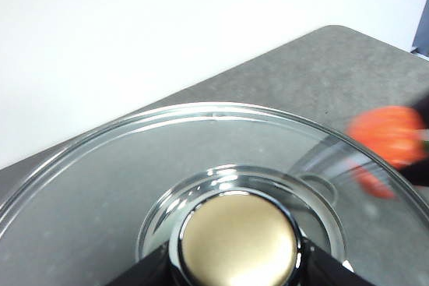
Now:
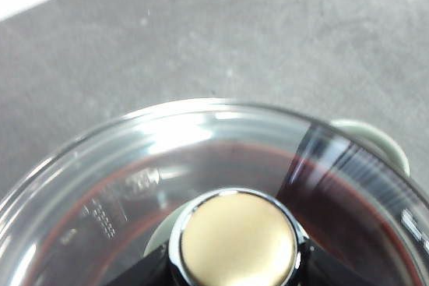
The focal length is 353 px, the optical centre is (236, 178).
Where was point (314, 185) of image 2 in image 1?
[294, 203]
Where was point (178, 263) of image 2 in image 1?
moved
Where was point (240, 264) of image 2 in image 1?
moved
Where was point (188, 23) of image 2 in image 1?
hidden
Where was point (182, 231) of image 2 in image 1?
moved
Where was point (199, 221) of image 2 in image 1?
moved
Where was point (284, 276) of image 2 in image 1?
moved
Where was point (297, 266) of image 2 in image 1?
moved
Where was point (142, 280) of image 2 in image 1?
on the gripper
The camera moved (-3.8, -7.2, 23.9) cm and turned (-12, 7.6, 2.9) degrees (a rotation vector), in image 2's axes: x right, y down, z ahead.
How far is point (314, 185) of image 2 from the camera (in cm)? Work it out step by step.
Same point in image 1: (294, 203)
Lens distortion: small
Without the rotation = (294, 203) rotated by (12, -7.6, -2.9) degrees = (246, 127)
Shift in x = 246 − 314 = -68 px
Pixels from centre = 246 − 236 = 10 px
Depth = (focal length × move right − pixels from centre × move ahead) ÷ shift = (353 × (-3.8) − 10 × 23.9) ÷ (-68) = (-1341.4 − 239) ÷ (-68) = -1580.4 ÷ (-68) = 23.2 cm
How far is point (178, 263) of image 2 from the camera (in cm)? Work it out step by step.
Same point in image 1: it moved, so can't triangulate
Depth ≈ 11.4 cm
